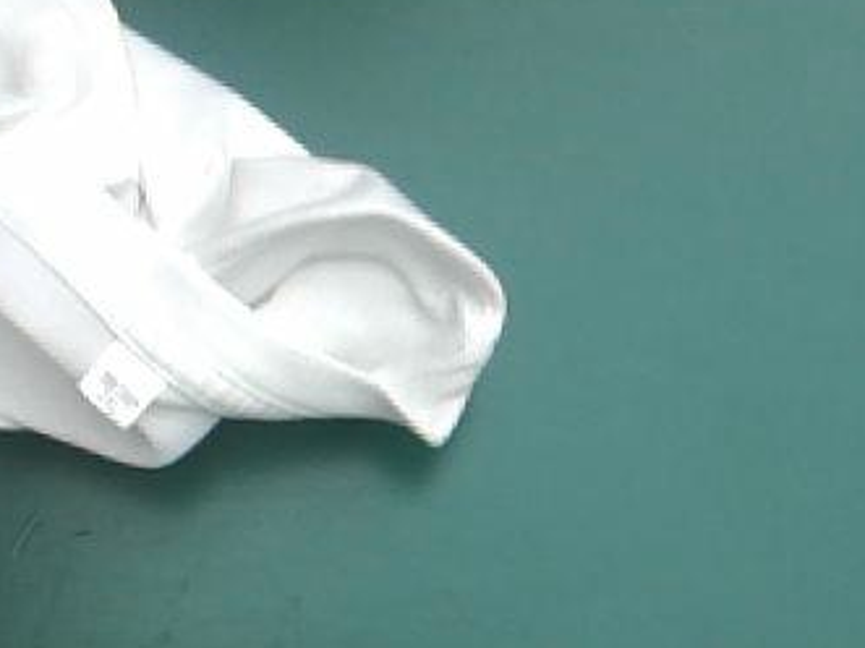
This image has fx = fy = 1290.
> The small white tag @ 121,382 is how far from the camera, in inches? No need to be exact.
12 in.
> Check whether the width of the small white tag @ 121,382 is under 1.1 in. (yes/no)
Yes.
